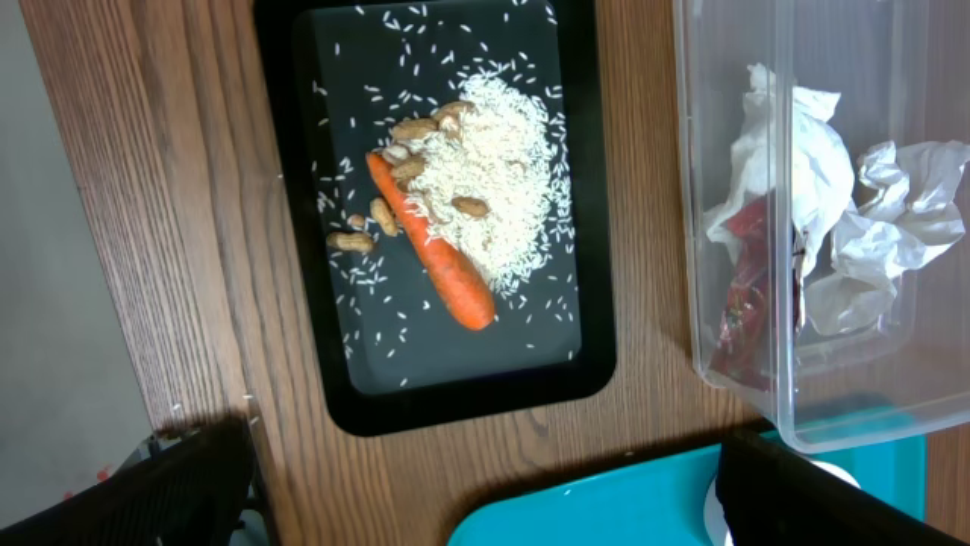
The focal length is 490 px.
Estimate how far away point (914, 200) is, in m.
0.322
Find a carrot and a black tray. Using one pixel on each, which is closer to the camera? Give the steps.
Carrot: at (463, 290), depth ≈ 31.1 cm
Black tray: at (459, 373), depth ≈ 34.5 cm
Depths: 31.1 < 34.5
Answer: carrot
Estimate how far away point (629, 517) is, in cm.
39.1
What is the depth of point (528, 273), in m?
0.338
